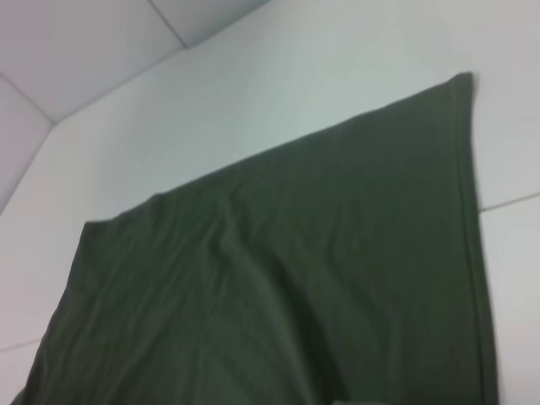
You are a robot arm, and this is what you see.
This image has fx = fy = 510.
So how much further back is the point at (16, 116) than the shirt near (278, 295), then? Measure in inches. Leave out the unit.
27.7
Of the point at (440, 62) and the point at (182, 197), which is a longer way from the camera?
point at (182, 197)
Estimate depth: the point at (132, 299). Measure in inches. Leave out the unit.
21.7
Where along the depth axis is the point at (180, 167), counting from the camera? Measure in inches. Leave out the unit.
27.2
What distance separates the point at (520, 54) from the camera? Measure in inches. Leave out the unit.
17.6
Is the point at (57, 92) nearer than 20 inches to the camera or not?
No
